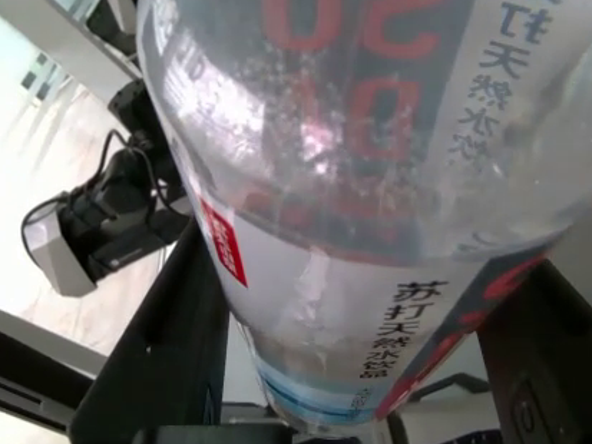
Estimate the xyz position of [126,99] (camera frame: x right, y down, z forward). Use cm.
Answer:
(-18.2, -13.2, 50.1)

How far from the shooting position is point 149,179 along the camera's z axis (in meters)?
0.555

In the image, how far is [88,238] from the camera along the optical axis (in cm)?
61.8

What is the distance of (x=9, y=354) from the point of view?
0.915 ft

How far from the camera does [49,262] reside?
62.7 centimetres

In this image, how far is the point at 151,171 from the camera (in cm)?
54.4

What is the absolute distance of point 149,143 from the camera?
524mm

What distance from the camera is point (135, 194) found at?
0.562m

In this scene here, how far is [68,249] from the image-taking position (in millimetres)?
618

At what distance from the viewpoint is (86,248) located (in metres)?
0.629

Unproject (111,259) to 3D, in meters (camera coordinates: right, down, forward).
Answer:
(-0.254, 0.052, 0.640)
